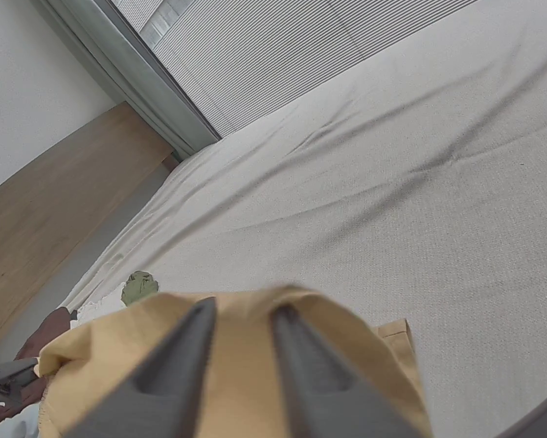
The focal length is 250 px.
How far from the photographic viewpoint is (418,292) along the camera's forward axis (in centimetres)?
18.6

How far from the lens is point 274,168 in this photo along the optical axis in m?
0.500

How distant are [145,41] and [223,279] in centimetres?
125.9

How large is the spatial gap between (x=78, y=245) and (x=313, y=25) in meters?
1.241

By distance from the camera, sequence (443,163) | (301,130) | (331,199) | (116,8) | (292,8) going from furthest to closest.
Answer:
1. (116,8)
2. (292,8)
3. (301,130)
4. (331,199)
5. (443,163)

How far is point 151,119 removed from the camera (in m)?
1.125

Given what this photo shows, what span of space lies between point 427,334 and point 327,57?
0.960 m

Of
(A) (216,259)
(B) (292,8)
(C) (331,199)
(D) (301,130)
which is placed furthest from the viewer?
(B) (292,8)

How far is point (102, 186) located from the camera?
949mm

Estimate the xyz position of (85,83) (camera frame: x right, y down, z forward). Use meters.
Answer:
(-0.989, -0.682, 0.988)

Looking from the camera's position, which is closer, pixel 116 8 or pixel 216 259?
pixel 216 259

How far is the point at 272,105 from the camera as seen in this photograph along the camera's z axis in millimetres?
1023

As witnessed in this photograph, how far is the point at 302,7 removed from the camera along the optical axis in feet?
2.384

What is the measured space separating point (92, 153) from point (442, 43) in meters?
1.311

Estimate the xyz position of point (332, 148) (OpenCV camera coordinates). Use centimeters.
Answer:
(10.2, -11.8, 42.0)

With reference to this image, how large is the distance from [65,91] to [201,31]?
2.497 ft

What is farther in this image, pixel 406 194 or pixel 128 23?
pixel 128 23

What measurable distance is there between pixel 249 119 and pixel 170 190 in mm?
484

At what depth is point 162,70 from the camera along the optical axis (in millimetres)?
1030

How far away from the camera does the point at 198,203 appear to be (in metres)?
0.635

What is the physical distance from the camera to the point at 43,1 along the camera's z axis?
669 millimetres

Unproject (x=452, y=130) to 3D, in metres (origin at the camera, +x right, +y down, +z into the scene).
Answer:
(0.221, -0.096, 0.264)

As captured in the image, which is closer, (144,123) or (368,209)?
(368,209)
